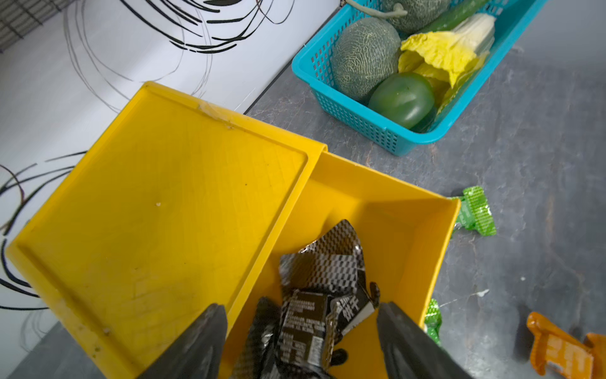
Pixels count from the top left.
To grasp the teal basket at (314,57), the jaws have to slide right.
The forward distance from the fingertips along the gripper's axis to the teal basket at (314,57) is 38 centimeters.
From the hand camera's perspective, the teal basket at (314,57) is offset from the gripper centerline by 12 centimeters up.
